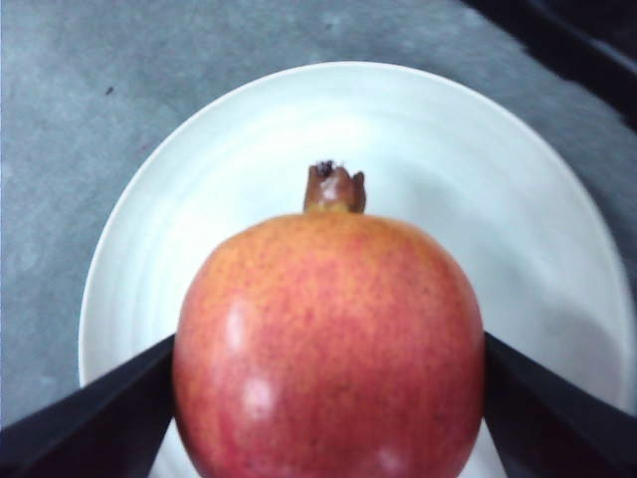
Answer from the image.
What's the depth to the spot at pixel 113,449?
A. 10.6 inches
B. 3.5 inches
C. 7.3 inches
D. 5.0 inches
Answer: B
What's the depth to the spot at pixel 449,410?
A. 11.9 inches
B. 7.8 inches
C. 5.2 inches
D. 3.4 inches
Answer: D
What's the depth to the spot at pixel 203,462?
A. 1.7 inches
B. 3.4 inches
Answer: B
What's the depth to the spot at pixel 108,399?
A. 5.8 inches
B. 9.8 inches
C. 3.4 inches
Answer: C
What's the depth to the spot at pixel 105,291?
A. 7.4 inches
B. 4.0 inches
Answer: A
